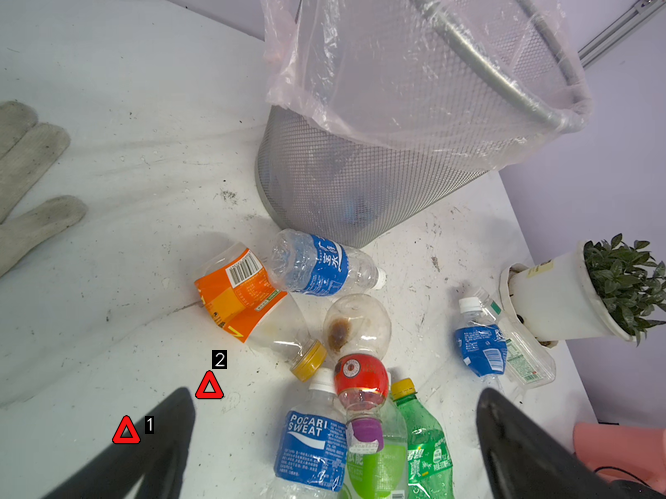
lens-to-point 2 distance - 28 cm.
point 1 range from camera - 24 cm.
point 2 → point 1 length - 7 cm.
